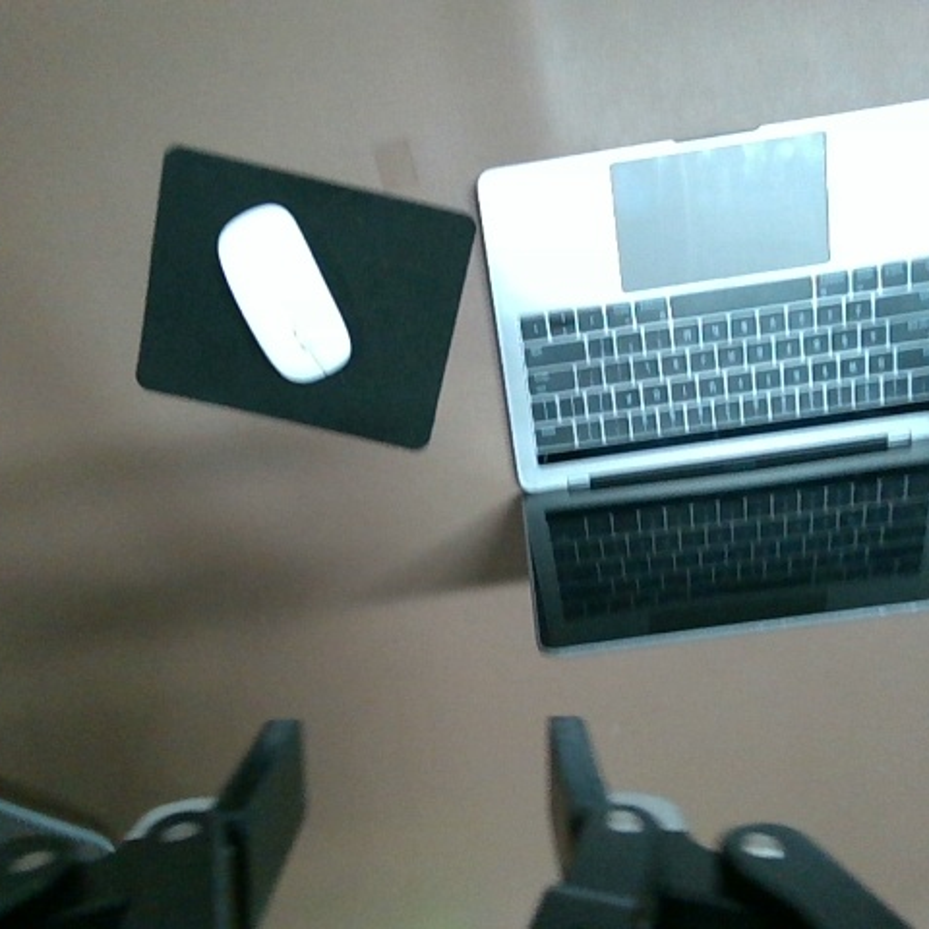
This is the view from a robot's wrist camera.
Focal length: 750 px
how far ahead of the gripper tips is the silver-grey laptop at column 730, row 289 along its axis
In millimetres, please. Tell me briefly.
Roughly 337 mm.
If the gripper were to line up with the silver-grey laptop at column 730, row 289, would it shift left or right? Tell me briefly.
right
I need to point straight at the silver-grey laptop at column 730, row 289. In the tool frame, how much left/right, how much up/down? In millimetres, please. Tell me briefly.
Move 177 mm to the right and 153 mm up.
